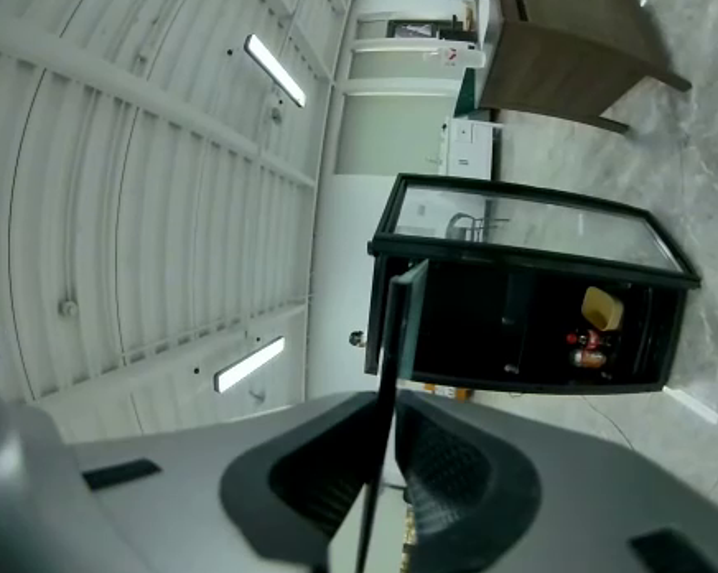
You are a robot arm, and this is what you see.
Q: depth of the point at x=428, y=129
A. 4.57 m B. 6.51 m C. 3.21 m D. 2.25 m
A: C. 3.21 m
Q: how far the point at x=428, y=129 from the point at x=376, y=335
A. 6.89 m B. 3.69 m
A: B. 3.69 m
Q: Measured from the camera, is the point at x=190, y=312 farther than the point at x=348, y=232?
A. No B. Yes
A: A. No
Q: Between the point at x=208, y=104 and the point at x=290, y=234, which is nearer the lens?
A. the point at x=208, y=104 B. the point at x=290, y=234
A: A. the point at x=208, y=104
